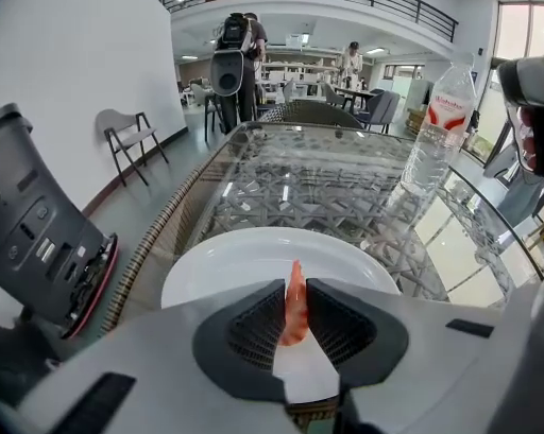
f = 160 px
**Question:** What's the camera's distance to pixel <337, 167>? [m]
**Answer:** 0.285 m, roughly.

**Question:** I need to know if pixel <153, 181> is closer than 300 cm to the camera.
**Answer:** yes

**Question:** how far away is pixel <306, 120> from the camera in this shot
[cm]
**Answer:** 72.8 cm.

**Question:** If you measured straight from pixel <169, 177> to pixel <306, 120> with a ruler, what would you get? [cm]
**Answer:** My estimate is 138.9 cm.

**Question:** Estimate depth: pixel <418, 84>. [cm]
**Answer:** Depth: 268.8 cm.

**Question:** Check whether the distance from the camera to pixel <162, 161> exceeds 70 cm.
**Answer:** yes

